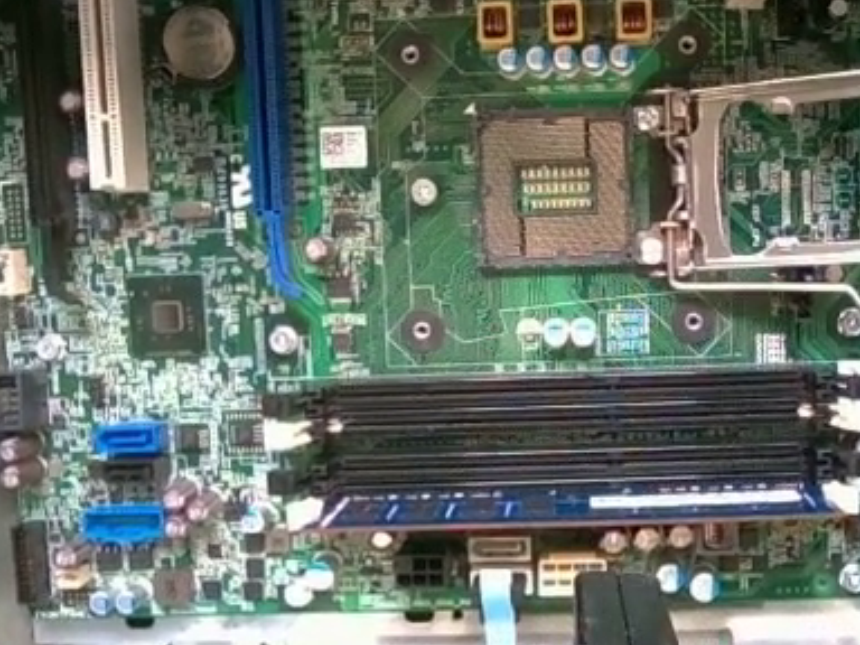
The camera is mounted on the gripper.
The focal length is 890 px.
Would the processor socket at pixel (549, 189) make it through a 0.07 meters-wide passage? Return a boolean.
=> True
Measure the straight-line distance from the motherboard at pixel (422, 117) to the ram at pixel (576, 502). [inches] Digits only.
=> 4.4
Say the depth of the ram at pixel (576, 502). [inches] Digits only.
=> 9.2
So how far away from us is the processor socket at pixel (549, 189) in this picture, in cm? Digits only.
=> 24.2
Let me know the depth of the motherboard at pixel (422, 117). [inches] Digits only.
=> 9.5
